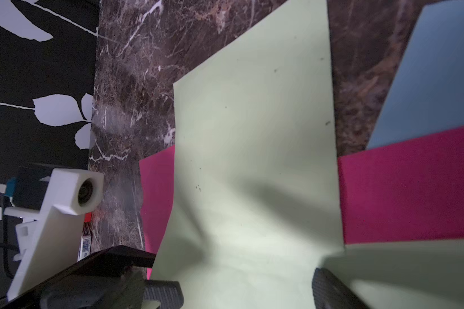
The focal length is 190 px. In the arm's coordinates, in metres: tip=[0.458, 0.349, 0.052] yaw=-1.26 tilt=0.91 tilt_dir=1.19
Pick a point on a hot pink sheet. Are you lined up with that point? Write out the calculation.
Hot pink sheet: at (420, 188)
Spot straight below the gripper: (263, 258)
Error right in the picture ≈ 0.070 m
Error up in the picture ≈ 0.042 m
Picture right, in the arm's axes = (cos(yaw), sin(yaw)) = (cos(-1.26), sin(-1.26)) = (0.306, -0.952)
Picture up, in the arm's axes = (-sin(yaw), cos(yaw)) = (0.952, 0.306)
Move = error right × picture right + error up × picture up = 0.070 × (0.306, -0.952) + 0.042 × (0.952, 0.306) = (0.061, -0.054) m
New position = tip + move = (0.458, 0.349) + (0.061, -0.054) = (0.519, 0.295) m
Length of the move = √(0.061² + (-0.054)²) = 0.081 m
Lined up (within 0.02 m)? 0.081 ≥ 0.02, so no
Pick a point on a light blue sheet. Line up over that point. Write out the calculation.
Light blue sheet: at (445, 91)
Spot straight below the gripper: (263, 258)
Error right in the picture ≈ 0.078 m
Error up in the picture ≈ 0.075 m
Picture right, in the arm's axes = (cos(yaw), sin(yaw)) = (cos(-1.26), sin(-1.26)) = (0.306, -0.952)
Picture up, in the arm's axes = (-sin(yaw), cos(yaw)) = (0.952, 0.306)
Move = error right × picture right + error up × picture up = 0.078 × (0.306, -0.952) + 0.075 × (0.952, 0.306) = (0.095, -0.051) m
New position = tip + move = (0.458, 0.349) + (0.095, -0.051) = (0.553, 0.298) m
Length of the move = √(0.095² + (-0.051)²) = 0.108 m
Lined up to begin with (within 0.02 m)? 0.108 ≥ 0.02, so no
